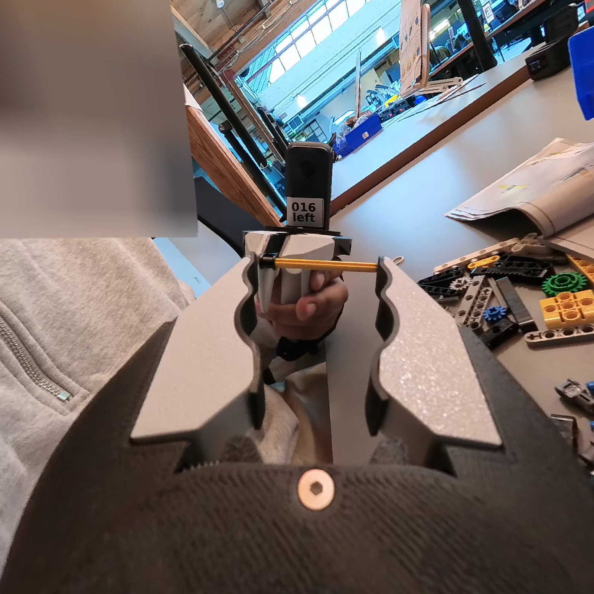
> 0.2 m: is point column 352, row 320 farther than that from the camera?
yes
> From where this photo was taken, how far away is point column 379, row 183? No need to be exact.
0.76 m
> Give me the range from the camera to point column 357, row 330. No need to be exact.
0.29 m
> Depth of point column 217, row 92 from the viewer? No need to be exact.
0.72 m
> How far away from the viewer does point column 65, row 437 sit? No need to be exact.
0.07 m
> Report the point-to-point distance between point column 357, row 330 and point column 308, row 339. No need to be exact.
0.05 m
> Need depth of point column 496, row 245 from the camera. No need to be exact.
0.23 m
